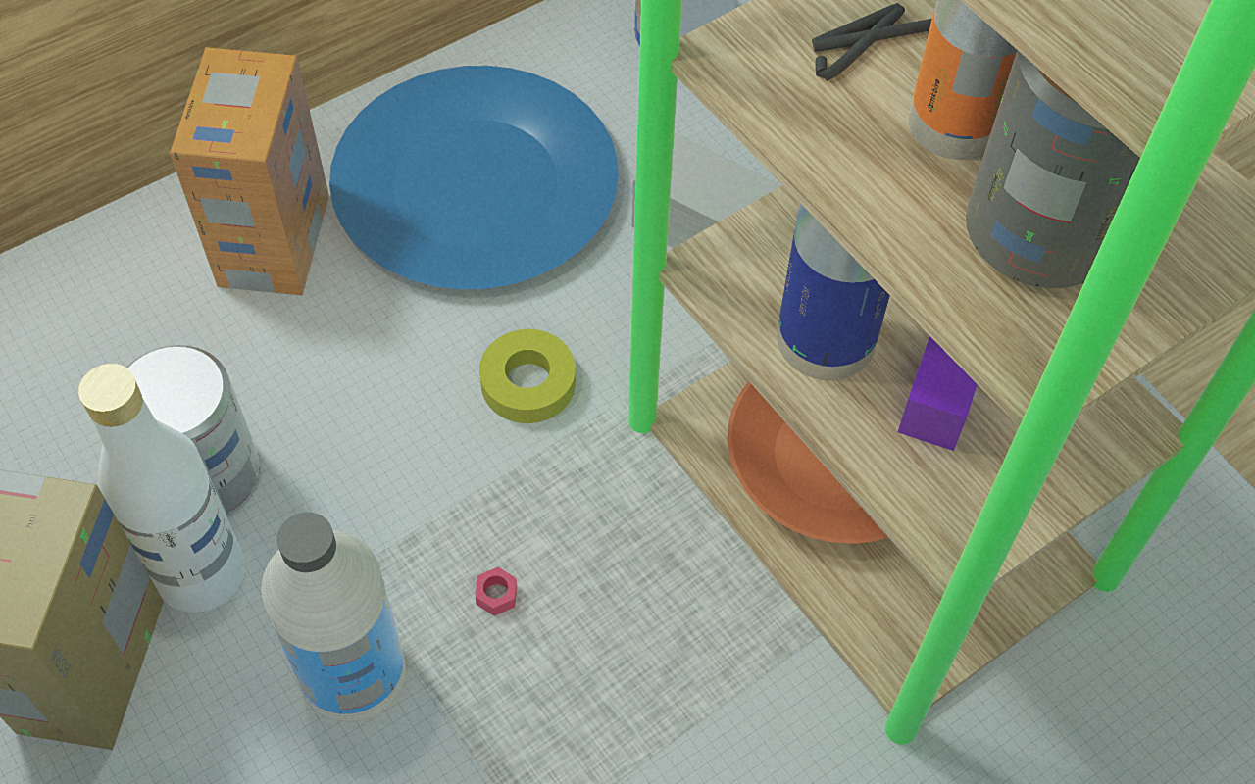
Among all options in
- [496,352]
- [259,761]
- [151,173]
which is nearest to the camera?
[259,761]

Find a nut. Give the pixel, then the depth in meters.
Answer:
(491, 580), 1.034 meters

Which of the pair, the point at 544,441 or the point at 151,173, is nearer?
the point at 544,441

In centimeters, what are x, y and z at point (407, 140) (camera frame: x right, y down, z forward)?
(-17.3, -19.8, 123.3)

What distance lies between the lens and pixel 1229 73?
1.550 feet

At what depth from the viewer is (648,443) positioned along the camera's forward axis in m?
1.099

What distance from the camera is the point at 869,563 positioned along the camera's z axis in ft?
3.425

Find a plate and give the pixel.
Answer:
(474, 176)

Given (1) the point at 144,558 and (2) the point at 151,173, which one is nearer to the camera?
(1) the point at 144,558

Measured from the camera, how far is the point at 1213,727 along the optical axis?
99.7cm

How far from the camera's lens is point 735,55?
79.2cm

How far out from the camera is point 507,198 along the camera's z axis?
120.7 centimetres

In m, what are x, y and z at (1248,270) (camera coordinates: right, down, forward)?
(0.287, -0.056, 0.726)

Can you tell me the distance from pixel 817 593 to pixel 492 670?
21.8cm

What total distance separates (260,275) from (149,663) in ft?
0.970

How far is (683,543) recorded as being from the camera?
1059mm

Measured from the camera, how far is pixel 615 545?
1057 millimetres

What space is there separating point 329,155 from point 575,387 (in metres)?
0.290

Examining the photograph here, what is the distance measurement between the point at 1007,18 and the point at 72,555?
0.588 m
